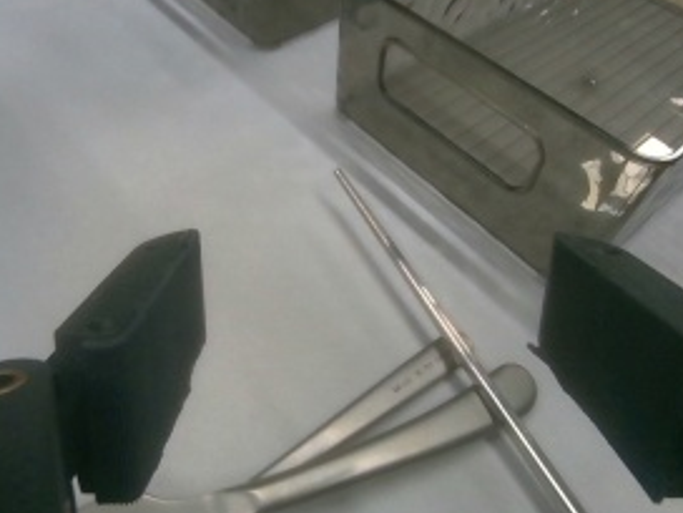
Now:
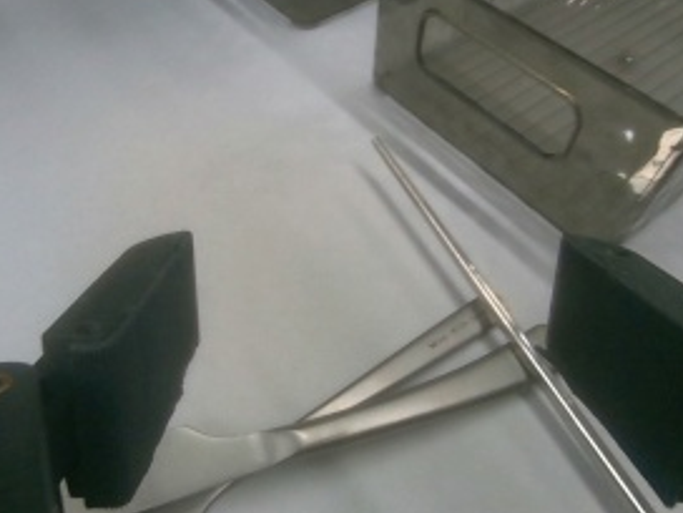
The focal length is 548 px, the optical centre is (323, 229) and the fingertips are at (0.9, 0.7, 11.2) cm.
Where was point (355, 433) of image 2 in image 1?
[315, 489]
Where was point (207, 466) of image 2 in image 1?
out of view
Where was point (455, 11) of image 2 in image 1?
[415, 40]
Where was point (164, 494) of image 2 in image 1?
out of view
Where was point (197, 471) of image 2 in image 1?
out of view
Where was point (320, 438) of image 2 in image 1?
[278, 497]
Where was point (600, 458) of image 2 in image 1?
[567, 505]
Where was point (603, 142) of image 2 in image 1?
[566, 176]
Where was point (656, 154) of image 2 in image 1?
[619, 189]
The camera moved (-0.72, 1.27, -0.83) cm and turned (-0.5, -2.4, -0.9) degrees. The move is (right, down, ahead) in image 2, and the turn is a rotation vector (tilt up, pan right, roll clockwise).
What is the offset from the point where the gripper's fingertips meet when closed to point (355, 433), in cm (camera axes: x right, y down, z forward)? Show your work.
In image 1: (315, 489)
Lens distortion: small
Without the rotation = (315, 489) rotated by (0.5, 2.4, 0.9) degrees = (334, 483)
Disparity in y = 483 - 433 = 50 px
Pixels from centre = 483 - 229 = 254 px
Depth = (focal length × move down - pixels from centre × move ahead) / disparity = (548 × 1.27 - 254 × (-0.83)) / 50 = (695.96 - (-210.82)) / 50 = 906.78 / 50 = 18.1 cm
Right of the camera = (x - centre x) × depth / focal length = (355 - 323) × 18.1 / 548 = 1.1 cm
Down from the camera = (y - centre y) × depth / focal length = (433 - 229) × 18.1 / 548 = 6.7 cm
From the fingertips = (right, down, depth) - fingertips = (1.1, 6.7, 18.1) - (0.9, 0.7, 11.2) = (0.2, 6.0, 6.9) cm
Would the fingertips close on that exact spot? no
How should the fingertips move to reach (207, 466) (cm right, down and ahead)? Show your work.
In image 1: out of view, so can't triangulate
Depth by eye ≈ 16.4 cm
Right of the camera = (x - centre x) × depth / focal length = (207 - 323) × 16.4 / 548 = -3.5 cm
Down from the camera = (y - centre y) × depth / focal length = (466 - 229) × 16.4 / 548 = 7.1 cm
From the fingertips = (right, down, depth) - fingertips = (-3.5, 7.1, 16.4) - (0.9, 0.7, 11.2) = (-4.4, 6.4, 5.2) cm
Would the fingertips close on that exact spot? no
